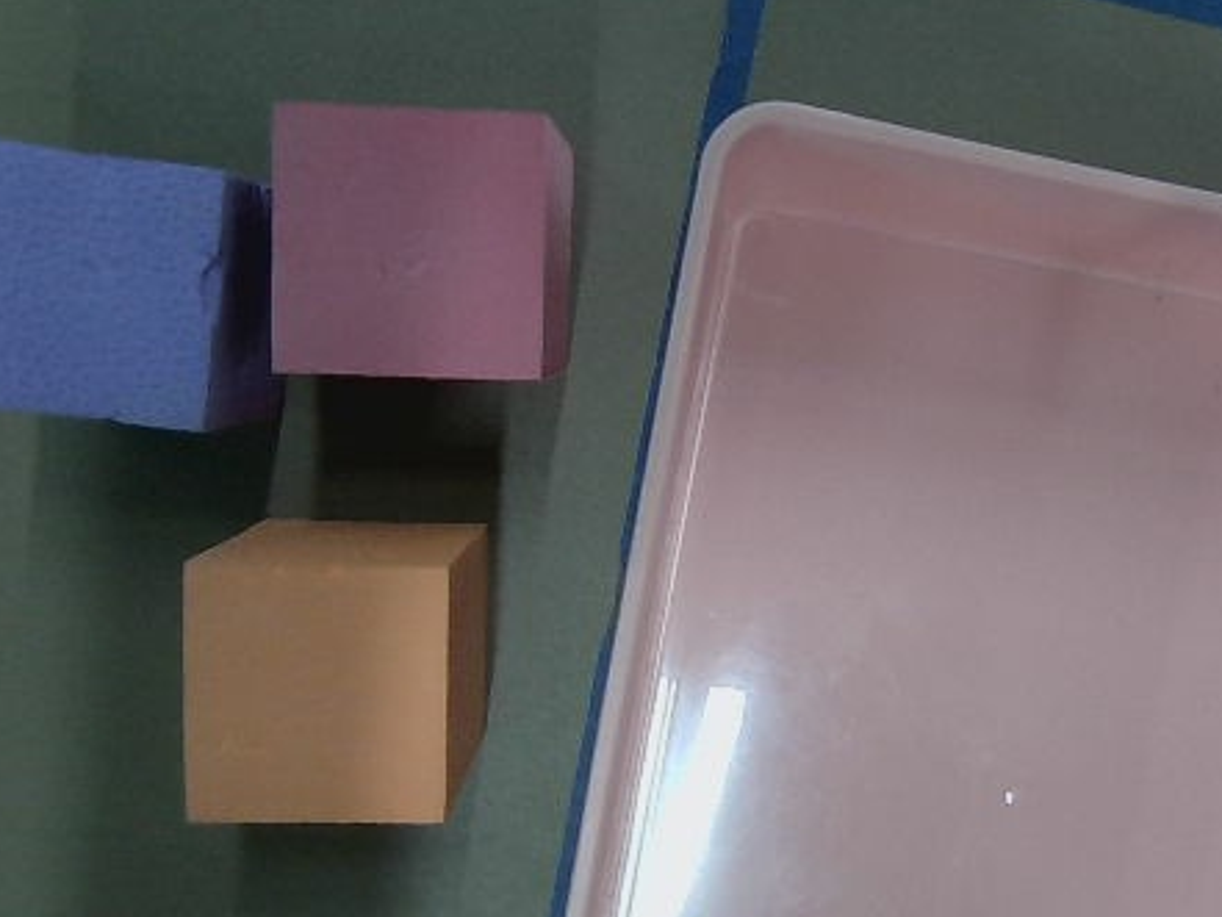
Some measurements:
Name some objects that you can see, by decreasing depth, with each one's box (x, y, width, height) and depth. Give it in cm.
1. orange cube: [183, 521, 305, 302]; 29.7 cm
2. magenta cube: [272, 103, 302, 277]; 28.8 cm

